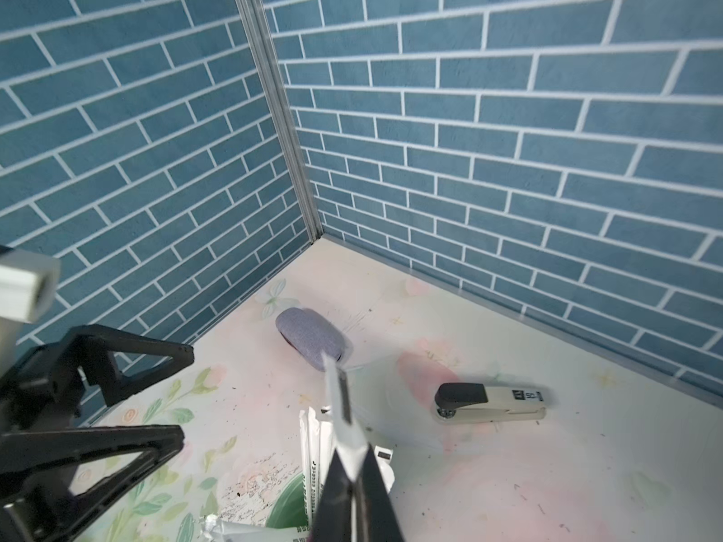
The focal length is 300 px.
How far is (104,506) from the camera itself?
0.505 ft

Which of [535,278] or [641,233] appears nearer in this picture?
[641,233]

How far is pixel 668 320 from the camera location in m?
0.42

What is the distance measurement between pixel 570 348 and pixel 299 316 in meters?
0.47

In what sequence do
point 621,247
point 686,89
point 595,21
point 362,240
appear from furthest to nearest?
1. point 362,240
2. point 621,247
3. point 595,21
4. point 686,89

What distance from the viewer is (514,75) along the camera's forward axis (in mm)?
411

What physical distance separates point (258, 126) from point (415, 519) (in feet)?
2.35

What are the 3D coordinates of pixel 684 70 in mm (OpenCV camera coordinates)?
(305, -177, 312)

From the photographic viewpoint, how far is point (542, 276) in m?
0.53

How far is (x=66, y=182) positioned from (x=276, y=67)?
43.4 centimetres

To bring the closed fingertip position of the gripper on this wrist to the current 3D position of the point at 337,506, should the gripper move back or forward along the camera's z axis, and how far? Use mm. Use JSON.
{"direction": "back", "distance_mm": 27}

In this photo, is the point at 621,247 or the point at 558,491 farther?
the point at 621,247

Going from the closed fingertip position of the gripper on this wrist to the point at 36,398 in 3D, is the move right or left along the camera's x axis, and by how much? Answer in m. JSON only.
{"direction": "left", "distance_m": 0.182}

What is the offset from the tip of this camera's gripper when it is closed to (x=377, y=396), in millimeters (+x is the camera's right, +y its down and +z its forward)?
(29, 140, 404)

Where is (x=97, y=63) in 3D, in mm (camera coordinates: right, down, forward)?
(-393, -287, 443)

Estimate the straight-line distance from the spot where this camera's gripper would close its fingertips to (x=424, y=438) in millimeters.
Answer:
404

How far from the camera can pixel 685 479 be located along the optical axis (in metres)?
0.38

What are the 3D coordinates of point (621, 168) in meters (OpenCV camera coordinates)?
(0.307, -0.113, 0.383)

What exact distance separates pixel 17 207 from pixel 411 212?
0.64 meters

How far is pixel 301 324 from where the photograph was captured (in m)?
0.58

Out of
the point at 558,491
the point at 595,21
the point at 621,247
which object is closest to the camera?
the point at 595,21

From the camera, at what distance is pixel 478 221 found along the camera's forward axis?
0.56 meters

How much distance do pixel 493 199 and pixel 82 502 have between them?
56.5 centimetres

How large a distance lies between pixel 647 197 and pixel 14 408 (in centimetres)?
59.0

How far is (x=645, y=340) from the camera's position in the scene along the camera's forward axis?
0.46 m

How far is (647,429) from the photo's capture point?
424 mm

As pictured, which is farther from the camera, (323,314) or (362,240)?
(362,240)
